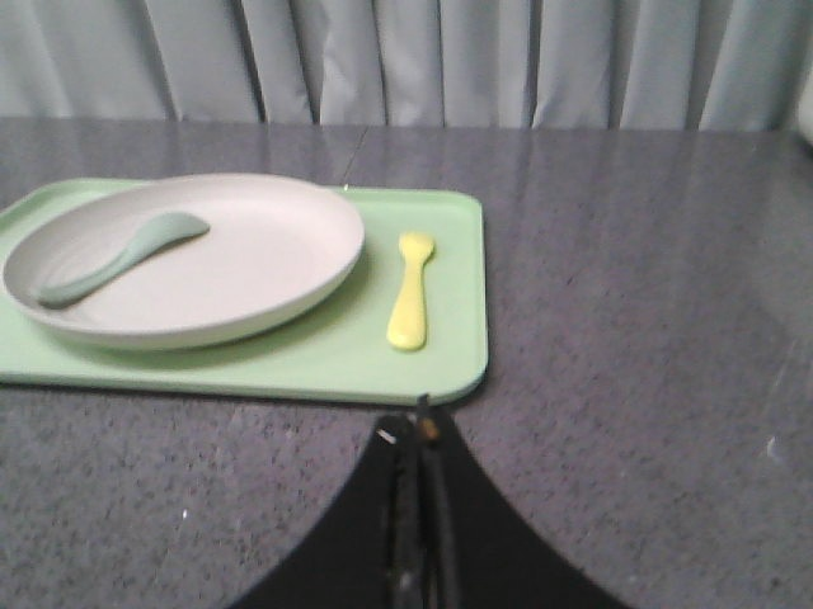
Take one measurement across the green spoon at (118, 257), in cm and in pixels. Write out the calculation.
Real span: about 12.9 cm
Edge pixels: (37, 301), (195, 216)
Span in the image = sqrt((195 - 37)^2 + (301 - 216)^2) = 179 px
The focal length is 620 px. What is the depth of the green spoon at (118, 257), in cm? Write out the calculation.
Depth = focal length * real span / span in the image = 620 * 12.9 / 179 = 44.7 cm
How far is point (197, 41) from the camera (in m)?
0.712
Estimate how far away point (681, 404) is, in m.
0.318
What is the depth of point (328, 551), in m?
0.071
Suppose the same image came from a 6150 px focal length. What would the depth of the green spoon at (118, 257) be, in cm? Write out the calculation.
Depth = focal length * real span / span in the image = 6150 * 12.9 / 179 = 443.2 cm
